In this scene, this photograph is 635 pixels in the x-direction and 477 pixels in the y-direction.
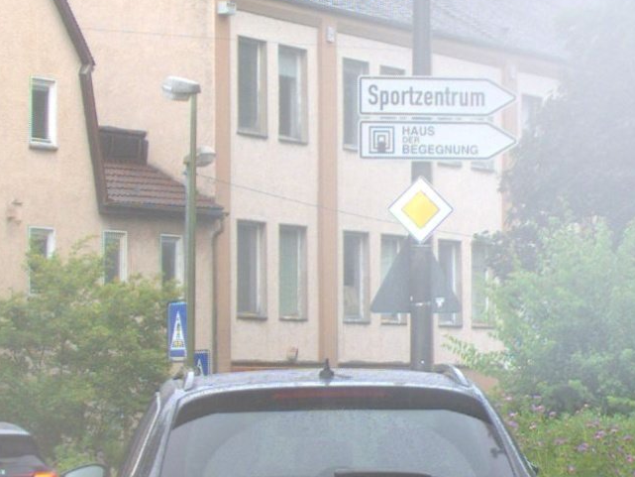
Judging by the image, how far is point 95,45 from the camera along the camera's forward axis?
62998 millimetres

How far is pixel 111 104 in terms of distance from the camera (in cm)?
6343

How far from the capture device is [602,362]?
32.0 m

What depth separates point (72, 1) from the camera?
62.3m

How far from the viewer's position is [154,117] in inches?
2718

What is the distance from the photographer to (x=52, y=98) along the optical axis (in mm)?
61645

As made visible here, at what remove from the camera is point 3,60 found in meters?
60.2

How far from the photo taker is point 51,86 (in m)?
61.6
